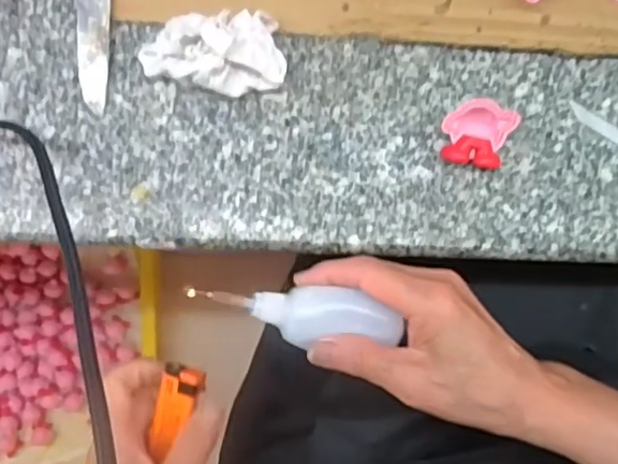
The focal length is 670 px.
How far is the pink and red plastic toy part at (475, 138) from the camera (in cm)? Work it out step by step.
Endpoints: (441, 125), (519, 125)
Real size ≈ 4.2 cm
Size in the image = 519 - 441 = 78 px
Depth = focal length · real size / size in the image = 670 · 4.2 / 78 = 36.1 cm
